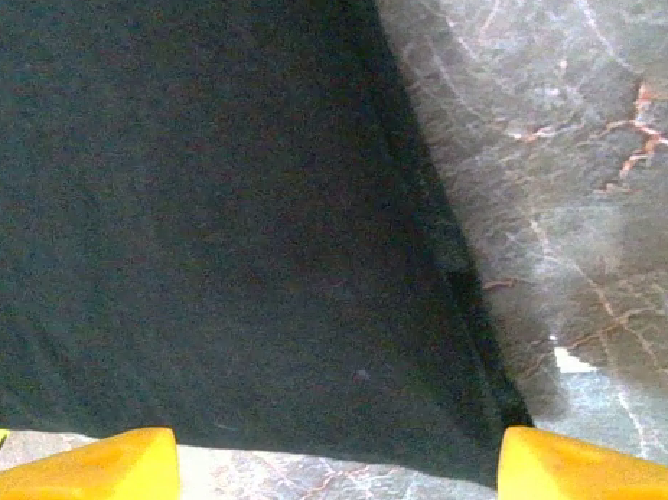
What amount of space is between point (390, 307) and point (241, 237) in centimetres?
3.8

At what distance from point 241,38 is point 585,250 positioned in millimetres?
72

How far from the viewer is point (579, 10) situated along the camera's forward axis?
75 mm

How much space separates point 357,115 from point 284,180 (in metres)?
0.023

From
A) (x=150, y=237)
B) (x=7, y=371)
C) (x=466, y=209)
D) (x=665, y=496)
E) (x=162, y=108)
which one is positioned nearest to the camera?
(x=665, y=496)

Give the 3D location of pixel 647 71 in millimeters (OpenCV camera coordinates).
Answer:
(42, -24, 74)

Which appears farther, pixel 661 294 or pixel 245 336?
pixel 245 336

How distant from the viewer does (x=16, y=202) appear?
178mm

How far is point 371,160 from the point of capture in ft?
0.342

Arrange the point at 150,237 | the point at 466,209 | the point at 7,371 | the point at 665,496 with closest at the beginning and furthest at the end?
the point at 665,496 < the point at 466,209 < the point at 150,237 < the point at 7,371

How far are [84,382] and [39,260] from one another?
0.046 meters

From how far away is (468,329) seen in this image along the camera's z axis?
0.360 feet

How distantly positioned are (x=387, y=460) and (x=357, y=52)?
0.095 meters

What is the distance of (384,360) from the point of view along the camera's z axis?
0.399ft

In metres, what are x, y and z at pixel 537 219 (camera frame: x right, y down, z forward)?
(0.033, -0.005, 0.092)

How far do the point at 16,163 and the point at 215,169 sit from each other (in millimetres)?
84

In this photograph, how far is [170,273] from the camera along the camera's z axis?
0.148 m

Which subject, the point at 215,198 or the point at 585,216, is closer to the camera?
the point at 585,216

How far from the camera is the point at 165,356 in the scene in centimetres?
16.5

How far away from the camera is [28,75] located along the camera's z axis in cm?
14.8

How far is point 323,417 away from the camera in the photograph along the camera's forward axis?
141 millimetres

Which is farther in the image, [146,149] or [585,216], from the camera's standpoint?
[146,149]

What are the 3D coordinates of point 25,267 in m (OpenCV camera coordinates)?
(-0.105, 0.006, 0.190)
